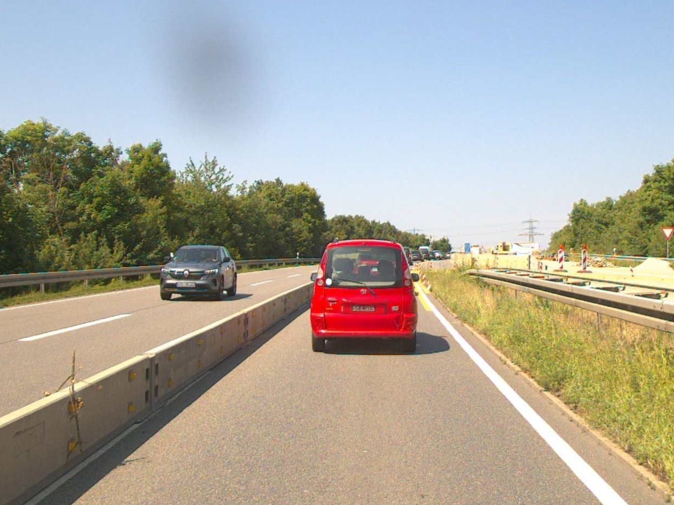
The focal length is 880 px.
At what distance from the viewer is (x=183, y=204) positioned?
60.6 meters

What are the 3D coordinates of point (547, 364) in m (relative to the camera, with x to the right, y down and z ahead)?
(2.30, 1.16, 9.55)

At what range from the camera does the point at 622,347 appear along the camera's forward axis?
9913mm

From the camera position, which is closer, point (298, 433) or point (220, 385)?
point (298, 433)

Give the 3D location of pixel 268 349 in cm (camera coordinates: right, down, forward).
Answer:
(-106, 142, 1368)

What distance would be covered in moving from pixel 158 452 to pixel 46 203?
34.0 meters

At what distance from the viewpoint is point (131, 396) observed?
7552 mm

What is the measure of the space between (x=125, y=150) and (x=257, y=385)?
4982cm

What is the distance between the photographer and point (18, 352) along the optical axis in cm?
1314

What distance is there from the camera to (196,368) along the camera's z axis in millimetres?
10147

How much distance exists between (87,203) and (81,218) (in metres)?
0.96

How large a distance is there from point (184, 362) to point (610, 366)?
4531mm

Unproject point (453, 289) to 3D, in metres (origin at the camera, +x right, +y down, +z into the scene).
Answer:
(3.53, 1.07, 26.42)

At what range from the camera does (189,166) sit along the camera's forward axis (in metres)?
63.6

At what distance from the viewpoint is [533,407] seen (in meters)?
8.65

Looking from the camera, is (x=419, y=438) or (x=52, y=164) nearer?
(x=419, y=438)

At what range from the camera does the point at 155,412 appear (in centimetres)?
837

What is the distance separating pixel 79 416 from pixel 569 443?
3.73 metres

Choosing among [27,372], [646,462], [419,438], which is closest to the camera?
[646,462]

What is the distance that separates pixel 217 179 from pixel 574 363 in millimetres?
54584

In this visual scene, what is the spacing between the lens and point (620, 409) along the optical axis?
741 cm

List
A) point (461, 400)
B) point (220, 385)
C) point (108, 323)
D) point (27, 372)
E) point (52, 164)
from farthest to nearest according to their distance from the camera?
point (52, 164) > point (108, 323) > point (27, 372) > point (220, 385) > point (461, 400)
